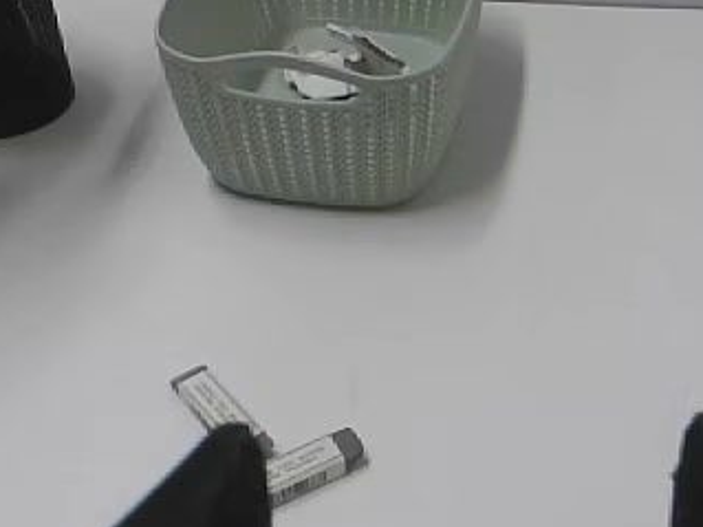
Is the spot at pixel (170, 404) at less than 300 millimeters from the camera?
Options: Yes | No
-> No
Is the spot at pixel (512, 217) at less than 300 millimeters from the camera?
Options: No | Yes
-> No
Is the spot at pixel (424, 402) at less than 200 millimeters from the camera?
Options: Yes | No
-> No
